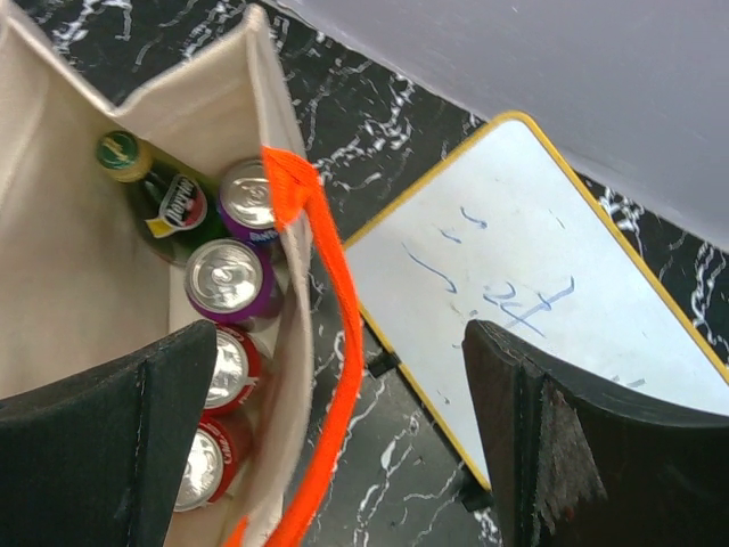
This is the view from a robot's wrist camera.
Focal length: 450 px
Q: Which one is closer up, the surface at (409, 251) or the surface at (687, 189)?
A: surface at (409, 251)
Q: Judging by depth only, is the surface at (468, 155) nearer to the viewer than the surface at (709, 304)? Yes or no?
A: Yes
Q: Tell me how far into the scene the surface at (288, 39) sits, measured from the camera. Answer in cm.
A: 49.4
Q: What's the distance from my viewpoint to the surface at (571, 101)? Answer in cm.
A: 43.2
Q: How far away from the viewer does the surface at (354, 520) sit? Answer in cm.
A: 40.7
